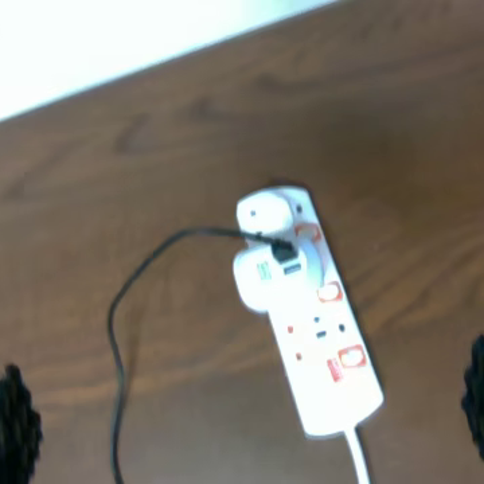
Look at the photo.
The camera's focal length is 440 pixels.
Q: The white adapter at [288, 283]: left or right of the hand?
A: right
Q: Depth of the white adapter at [288, 283] from the viewer (cm)? Roughly is fine. Just the number.
A: 33
